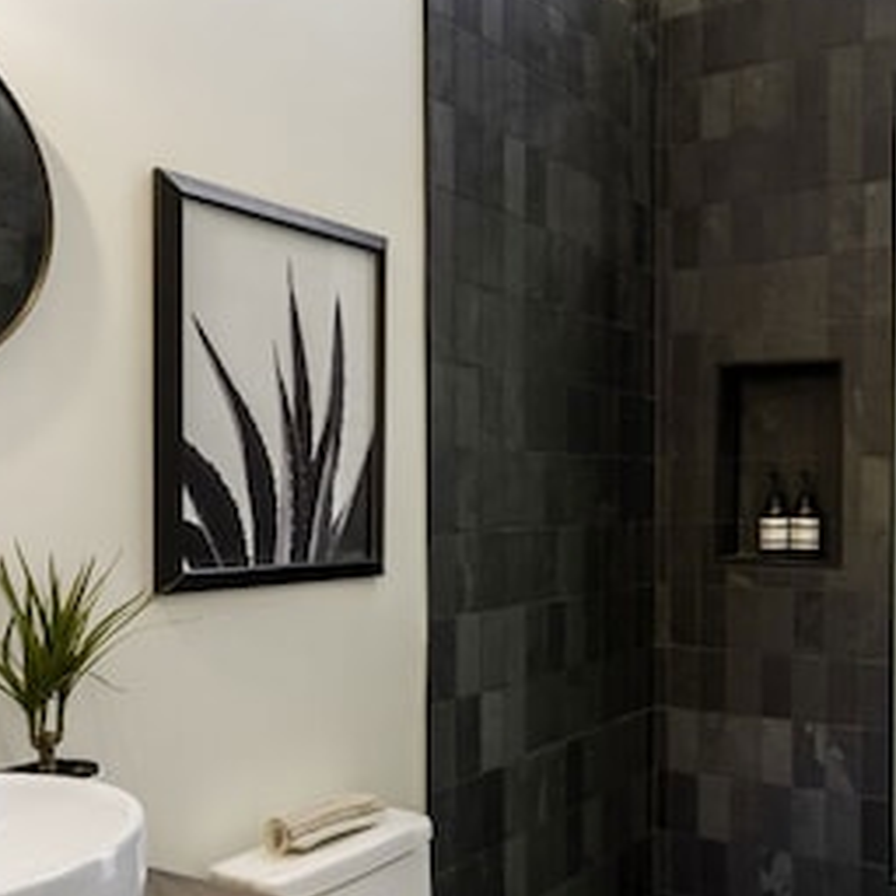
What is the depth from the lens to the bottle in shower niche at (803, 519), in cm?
274.4
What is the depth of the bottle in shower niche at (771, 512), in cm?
278.3
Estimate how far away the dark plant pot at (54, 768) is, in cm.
134.4
